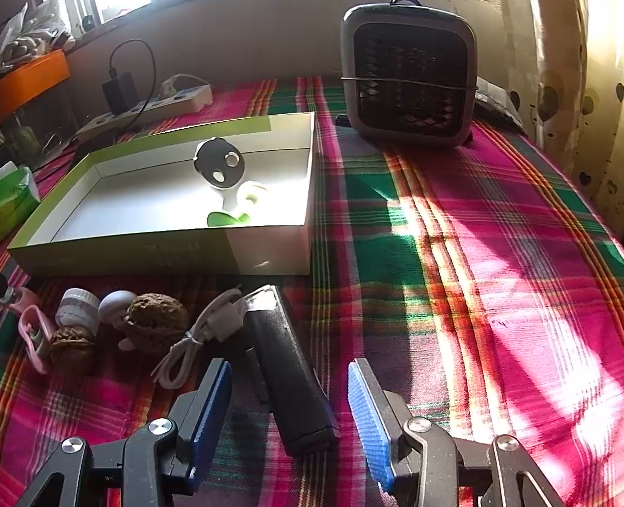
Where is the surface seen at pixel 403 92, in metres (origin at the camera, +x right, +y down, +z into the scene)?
(0.079, -0.138, 0.230)

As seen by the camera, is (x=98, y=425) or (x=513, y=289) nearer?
(x=98, y=425)

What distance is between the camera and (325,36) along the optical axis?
458 mm

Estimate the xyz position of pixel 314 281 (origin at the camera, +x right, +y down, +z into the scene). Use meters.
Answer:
(0.001, 0.015, 0.161)

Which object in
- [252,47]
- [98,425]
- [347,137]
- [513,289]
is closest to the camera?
[98,425]

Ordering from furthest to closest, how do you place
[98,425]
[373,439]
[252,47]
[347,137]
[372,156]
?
[252,47] → [347,137] → [372,156] → [98,425] → [373,439]

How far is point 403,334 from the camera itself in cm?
13.6

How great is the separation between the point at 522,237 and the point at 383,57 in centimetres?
17.4

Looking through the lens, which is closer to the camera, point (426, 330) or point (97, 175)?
point (426, 330)

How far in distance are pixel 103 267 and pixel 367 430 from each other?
180 millimetres

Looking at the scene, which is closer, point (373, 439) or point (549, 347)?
point (373, 439)

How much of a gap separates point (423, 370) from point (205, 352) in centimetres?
10.1

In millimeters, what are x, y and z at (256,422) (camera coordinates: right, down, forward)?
(-22, 68, 111)

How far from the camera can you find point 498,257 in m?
0.167

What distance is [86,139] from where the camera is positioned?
413 mm

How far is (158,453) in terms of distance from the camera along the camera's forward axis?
2.28 inches

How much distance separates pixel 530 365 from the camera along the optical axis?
0.117m

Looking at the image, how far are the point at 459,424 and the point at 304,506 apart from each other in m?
0.071

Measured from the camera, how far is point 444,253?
171mm

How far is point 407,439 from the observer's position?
0.070 m

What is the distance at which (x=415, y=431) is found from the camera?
7.0cm

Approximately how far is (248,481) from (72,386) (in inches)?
4.37

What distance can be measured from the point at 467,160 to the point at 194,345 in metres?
0.268
